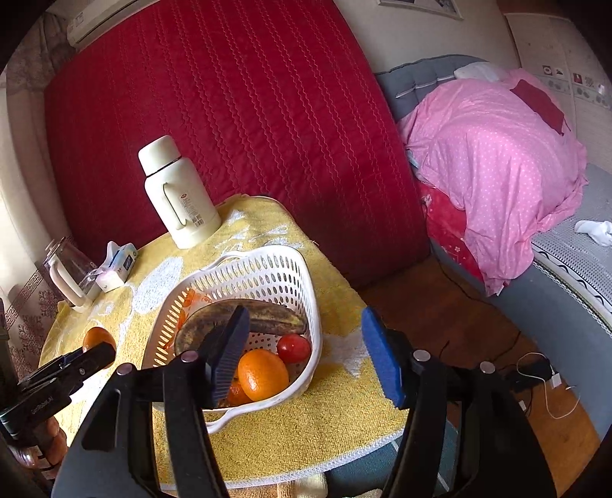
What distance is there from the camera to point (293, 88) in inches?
33.30

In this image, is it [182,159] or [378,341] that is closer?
[378,341]

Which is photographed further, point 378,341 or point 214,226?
point 214,226

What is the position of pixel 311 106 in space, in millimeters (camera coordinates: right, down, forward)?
(35, -628, 881)

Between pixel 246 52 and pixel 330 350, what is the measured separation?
3.809 feet

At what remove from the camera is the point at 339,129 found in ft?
3.031

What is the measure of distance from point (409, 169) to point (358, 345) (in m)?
1.058

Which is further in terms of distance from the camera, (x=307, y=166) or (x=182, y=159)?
(x=307, y=166)

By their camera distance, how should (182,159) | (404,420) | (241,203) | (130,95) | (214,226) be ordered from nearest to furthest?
(404,420)
(182,159)
(214,226)
(241,203)
(130,95)

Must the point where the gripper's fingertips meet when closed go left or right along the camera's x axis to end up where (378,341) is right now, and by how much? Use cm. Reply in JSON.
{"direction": "right", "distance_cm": 3.1}

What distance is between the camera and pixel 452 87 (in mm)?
885

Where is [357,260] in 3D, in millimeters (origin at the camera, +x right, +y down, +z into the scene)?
(264, 44, 1110)

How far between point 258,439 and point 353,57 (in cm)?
131.5

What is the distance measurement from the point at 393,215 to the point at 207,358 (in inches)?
44.02

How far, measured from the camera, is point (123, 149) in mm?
767

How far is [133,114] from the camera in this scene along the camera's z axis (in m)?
0.724

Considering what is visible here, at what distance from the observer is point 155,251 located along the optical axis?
0.520 meters

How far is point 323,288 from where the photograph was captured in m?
0.279

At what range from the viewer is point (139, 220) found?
35.06 inches

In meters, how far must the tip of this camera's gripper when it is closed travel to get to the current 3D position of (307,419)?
0.104

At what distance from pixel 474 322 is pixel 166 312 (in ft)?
3.501

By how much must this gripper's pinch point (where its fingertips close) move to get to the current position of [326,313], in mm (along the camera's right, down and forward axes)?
(25, 31, 118)

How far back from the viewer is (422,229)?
1122mm

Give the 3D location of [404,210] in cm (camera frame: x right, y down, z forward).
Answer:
(50.2, -20.3, 107.2)

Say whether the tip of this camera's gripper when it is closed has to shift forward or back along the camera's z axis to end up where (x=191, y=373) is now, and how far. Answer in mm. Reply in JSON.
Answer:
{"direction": "back", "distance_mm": 62}

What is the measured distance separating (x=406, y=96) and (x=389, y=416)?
150.7 centimetres

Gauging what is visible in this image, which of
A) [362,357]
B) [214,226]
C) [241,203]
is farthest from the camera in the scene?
[241,203]
